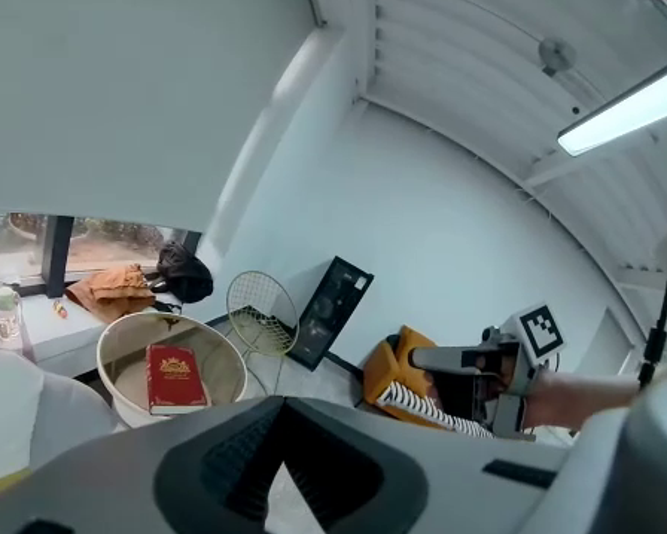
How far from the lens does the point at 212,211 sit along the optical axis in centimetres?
136.2

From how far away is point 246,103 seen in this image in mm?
1160

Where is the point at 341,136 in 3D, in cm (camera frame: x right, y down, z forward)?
(13.0, -143.0, 234.4)

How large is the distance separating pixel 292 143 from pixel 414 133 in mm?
1507

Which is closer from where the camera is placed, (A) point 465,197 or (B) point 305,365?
(B) point 305,365

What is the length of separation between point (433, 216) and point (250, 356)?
2.22 metres

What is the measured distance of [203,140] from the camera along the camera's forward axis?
100.1 cm

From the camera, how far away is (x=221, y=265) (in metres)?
1.42

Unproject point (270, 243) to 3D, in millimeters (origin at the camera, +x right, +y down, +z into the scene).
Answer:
(-602, -239, 2110)

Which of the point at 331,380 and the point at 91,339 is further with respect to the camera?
the point at 331,380

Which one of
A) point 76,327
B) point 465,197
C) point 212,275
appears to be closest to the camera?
point 76,327

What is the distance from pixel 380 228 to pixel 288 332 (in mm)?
1451

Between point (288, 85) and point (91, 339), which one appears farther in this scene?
point (288, 85)

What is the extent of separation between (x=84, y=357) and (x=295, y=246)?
203.5 cm

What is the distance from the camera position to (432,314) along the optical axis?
2.33 metres

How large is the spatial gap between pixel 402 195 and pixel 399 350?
60.88 inches

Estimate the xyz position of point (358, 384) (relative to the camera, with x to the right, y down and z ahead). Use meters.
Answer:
(0.298, 1.239, 2.237)

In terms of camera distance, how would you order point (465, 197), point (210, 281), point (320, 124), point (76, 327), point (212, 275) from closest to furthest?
1. point (76, 327)
2. point (210, 281)
3. point (212, 275)
4. point (320, 124)
5. point (465, 197)

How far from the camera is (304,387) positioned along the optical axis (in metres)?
1.70

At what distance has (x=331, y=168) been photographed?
7.716 ft

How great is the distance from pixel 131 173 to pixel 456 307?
2811 mm

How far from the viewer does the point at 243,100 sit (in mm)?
1123

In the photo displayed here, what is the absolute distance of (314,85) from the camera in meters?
1.40
